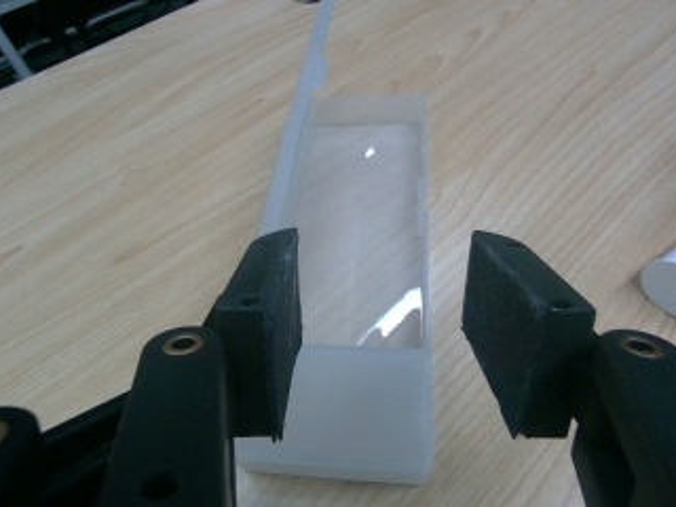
the point at <91, 106> distance from viewpoint (centimeters): 34.7
the point at <102, 332> distance from viewpoint (centimeters): 21.9
the point at <347, 34> distance from viewpoint (centimeters): 36.7
